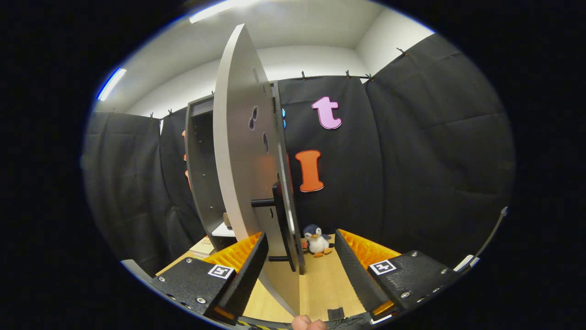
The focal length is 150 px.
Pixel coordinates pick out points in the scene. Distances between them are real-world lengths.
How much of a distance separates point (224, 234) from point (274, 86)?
2.081 ft

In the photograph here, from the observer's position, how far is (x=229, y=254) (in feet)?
0.303

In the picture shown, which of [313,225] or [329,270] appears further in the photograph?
[313,225]

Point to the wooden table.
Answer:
(320, 284)

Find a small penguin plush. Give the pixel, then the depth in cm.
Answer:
(316, 240), 67.3 cm

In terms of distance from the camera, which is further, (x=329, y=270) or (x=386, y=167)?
(x=386, y=167)

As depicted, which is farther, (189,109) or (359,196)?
(359,196)

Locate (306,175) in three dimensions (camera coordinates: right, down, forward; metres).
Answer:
(0.061, 0.031, 0.957)

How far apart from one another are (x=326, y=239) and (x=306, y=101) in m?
1.025

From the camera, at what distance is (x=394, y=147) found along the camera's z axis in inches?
33.53

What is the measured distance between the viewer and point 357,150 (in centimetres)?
92.9

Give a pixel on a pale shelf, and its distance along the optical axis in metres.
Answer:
[223,232], 0.494 metres

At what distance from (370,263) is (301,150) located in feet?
3.014

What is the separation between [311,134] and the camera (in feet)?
3.147

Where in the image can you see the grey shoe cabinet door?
(237, 151)

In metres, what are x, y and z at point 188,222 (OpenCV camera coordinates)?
(-0.867, 0.475, 0.898)

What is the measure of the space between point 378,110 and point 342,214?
0.909 m

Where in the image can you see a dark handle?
[265,201]

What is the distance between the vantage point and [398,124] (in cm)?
77.9

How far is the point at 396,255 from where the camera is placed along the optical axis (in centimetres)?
7.5

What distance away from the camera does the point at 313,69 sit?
42.15 inches

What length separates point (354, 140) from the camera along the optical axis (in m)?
0.931
